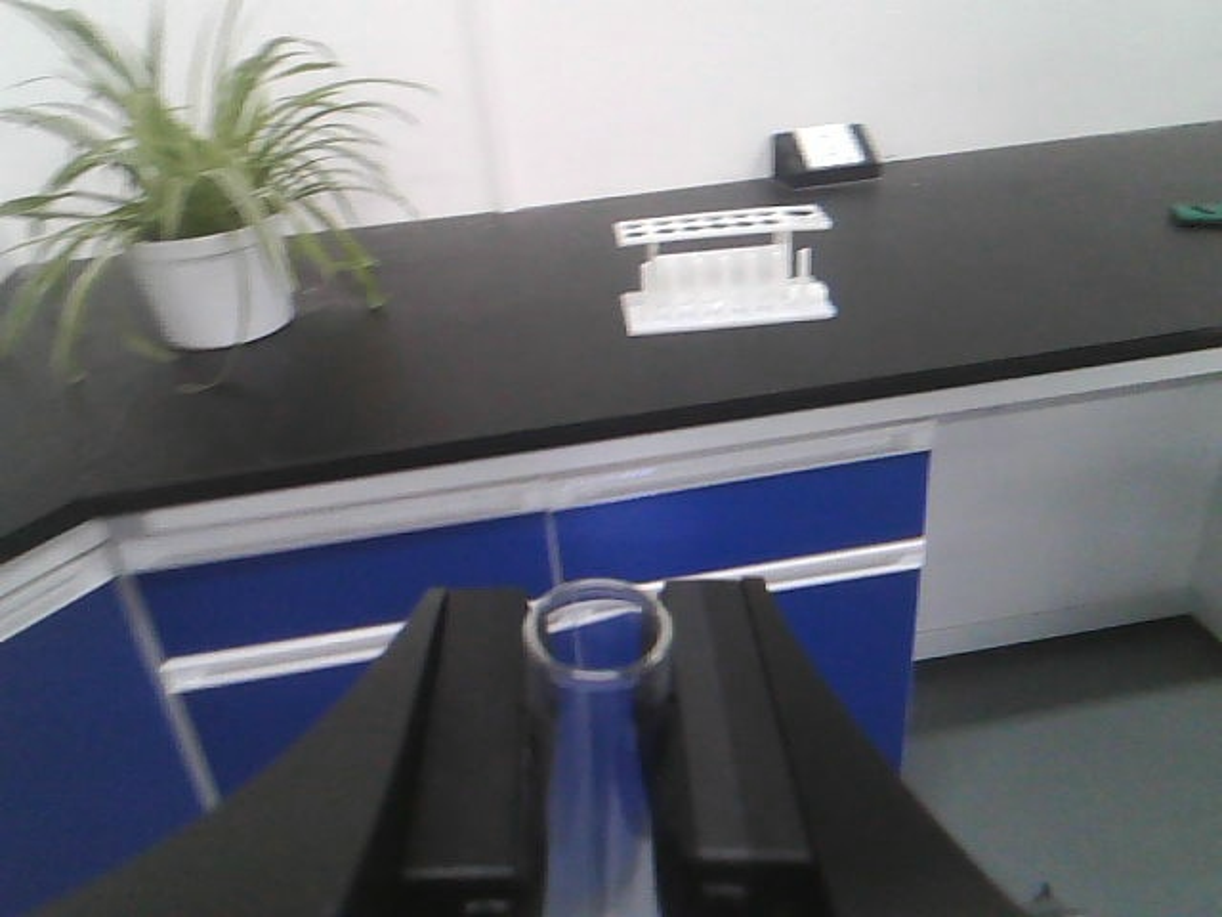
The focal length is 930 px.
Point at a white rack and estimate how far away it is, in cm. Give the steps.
Position in the image: (753, 285)
Edges: (721, 210), (732, 325)
Apparent size = sqrt((732 - 721)^2 + (325 - 210)^2) = 116 px
Actual size ≈ 12.4 cm
Distance = focal length * actual size / apparent size = 930 * 12.4 / 116 = 99.4 cm
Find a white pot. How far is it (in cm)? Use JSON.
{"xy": [214, 291], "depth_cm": 99.7}
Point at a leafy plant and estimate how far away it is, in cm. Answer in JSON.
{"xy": [270, 138], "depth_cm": 103.0}
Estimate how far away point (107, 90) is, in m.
0.954
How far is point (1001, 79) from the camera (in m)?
1.503
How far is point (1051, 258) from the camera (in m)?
1.076
